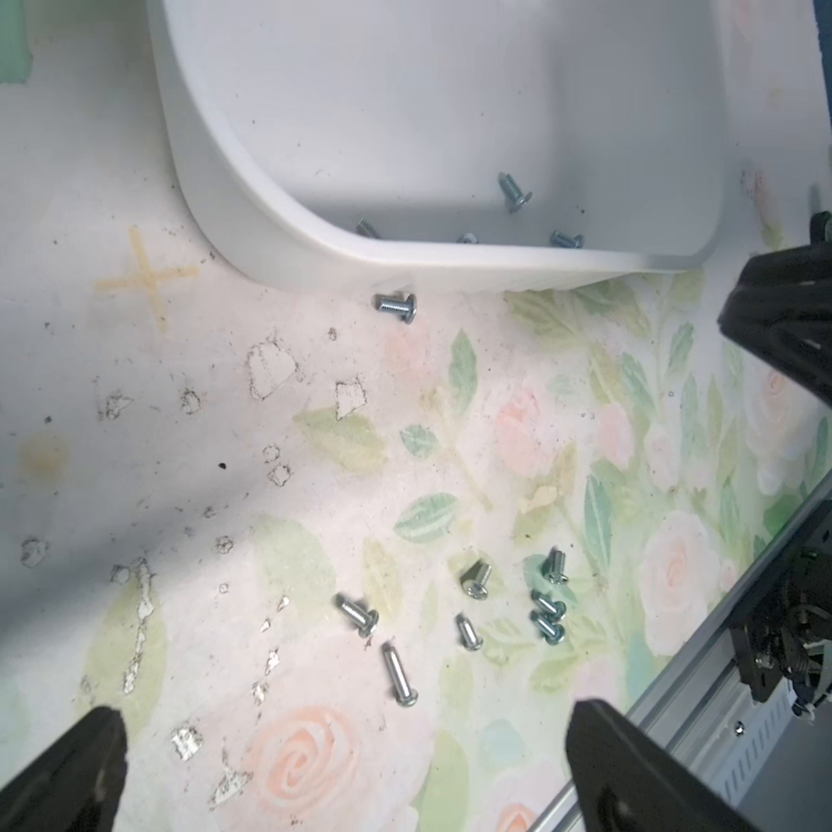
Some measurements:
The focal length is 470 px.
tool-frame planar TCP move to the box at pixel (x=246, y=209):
Left: 26 mm, then up: 84 mm
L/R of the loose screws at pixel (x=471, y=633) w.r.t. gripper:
Right
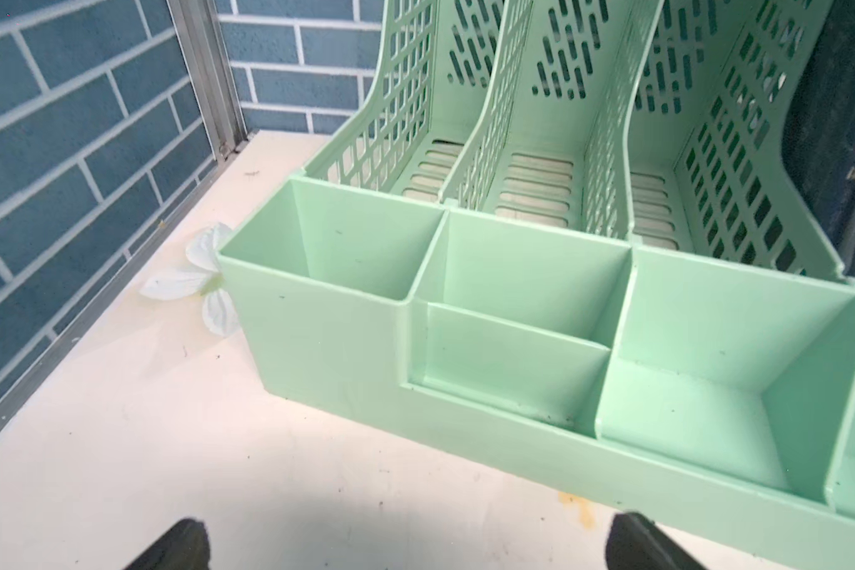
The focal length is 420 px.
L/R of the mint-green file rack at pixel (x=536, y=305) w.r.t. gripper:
Right
